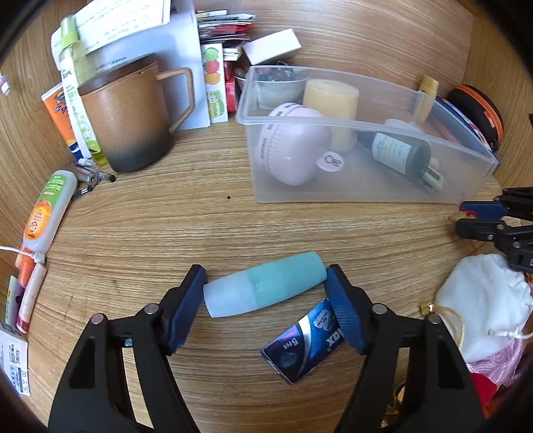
> For this image, determine the depth of the pink round timer.
approx. 11.3 cm
> Looking at the picture, what's the actual width of the teal tube-shaped bottle at (265, 288)?
approx. 2.3 cm
> Could you work out the distance between the yellow candle at (333, 107) and the dark green bottle at (399, 152)?
approx. 7.5 cm
